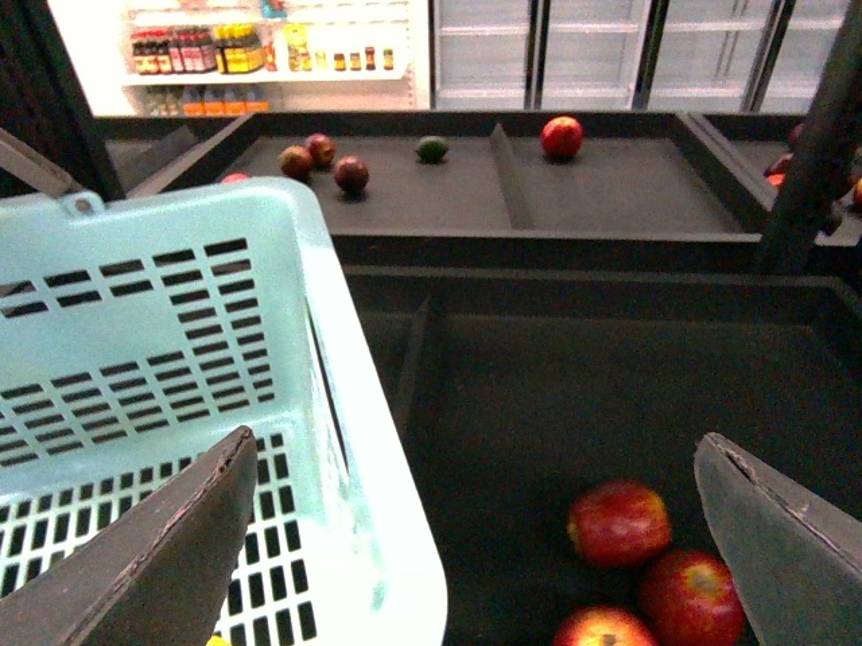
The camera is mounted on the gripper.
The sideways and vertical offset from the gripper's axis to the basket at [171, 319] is 17.3 cm left and 9.4 cm down.
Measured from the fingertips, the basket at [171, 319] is 29.5 cm away.
